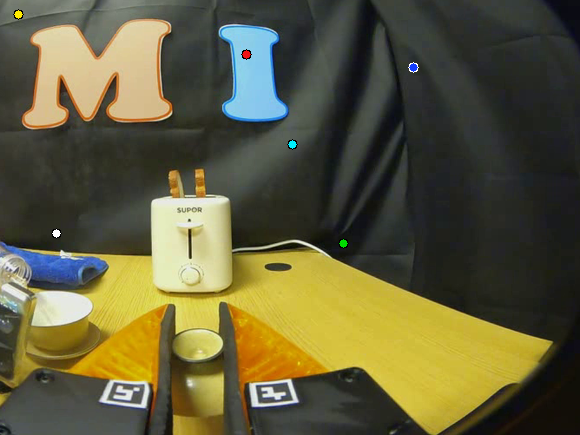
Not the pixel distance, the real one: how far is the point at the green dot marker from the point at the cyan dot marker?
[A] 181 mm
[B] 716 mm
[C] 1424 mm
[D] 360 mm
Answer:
D
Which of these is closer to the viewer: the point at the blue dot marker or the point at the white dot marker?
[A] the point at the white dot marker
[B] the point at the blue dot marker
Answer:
A
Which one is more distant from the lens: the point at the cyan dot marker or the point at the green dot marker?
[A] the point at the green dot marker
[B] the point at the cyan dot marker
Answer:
A
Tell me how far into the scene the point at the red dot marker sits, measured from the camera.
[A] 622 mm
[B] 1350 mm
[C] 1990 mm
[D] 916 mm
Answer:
A
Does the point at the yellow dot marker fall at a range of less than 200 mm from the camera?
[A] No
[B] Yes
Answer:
A
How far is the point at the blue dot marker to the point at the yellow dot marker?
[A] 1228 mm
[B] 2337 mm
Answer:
A
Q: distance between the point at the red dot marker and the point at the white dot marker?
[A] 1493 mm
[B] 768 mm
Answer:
B
